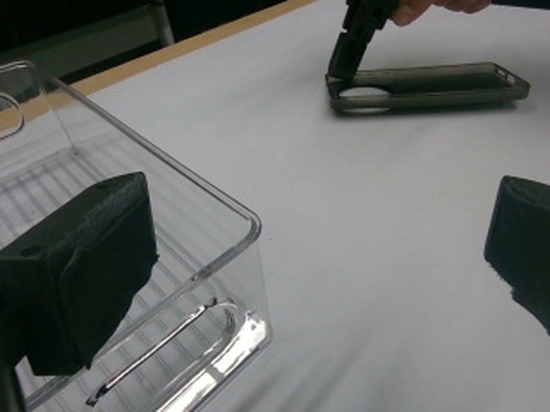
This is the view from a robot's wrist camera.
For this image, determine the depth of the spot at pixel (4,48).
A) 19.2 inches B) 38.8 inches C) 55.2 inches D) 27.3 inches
C

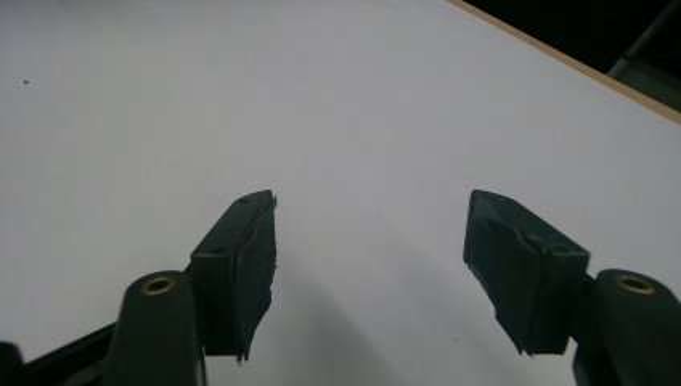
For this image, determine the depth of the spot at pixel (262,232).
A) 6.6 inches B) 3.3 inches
B

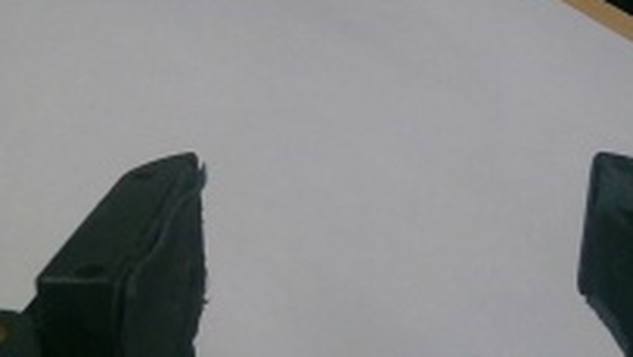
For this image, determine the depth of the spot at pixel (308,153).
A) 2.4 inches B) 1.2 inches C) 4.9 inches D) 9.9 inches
D

